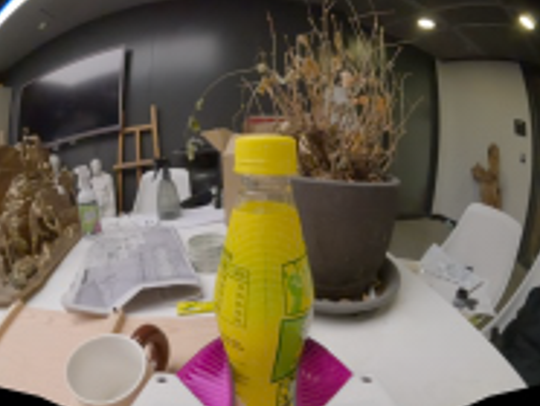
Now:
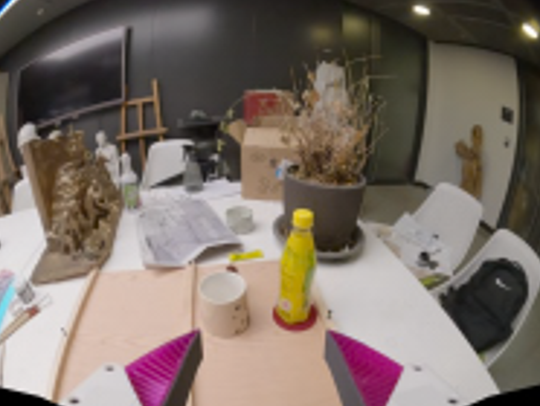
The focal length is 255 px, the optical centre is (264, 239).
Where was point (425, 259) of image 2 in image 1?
[463, 298]
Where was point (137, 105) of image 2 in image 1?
[135, 133]
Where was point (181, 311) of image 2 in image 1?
hidden
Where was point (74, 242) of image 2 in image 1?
[4, 263]
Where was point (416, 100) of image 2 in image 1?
[429, 125]
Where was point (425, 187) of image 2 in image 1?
[443, 219]
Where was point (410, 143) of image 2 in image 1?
[426, 173]
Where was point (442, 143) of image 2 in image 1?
[458, 170]
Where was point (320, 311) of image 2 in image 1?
out of view
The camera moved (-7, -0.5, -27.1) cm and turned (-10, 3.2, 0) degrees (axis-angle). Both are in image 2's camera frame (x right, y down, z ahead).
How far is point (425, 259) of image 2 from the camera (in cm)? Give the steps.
Match in image 1: (463, 298)
Lens distortion: too large to triangulate
Depth by eye ≈ 106.0 cm
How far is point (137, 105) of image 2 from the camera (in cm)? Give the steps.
Match in image 1: (135, 133)
Lens distortion: too large to triangulate
Depth by eye ≈ 201.5 cm
